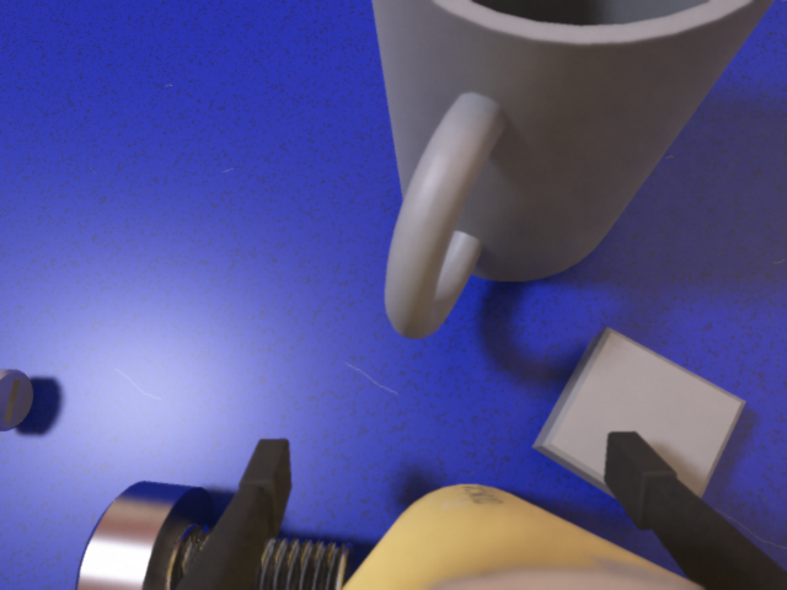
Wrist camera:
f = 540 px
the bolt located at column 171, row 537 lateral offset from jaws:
left 0.07 m
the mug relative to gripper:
right 0.01 m / up 0.07 m / back 0.02 m
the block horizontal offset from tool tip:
right 0.05 m
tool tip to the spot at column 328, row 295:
0.07 m
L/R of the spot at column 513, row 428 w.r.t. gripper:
right
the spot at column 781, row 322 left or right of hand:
right
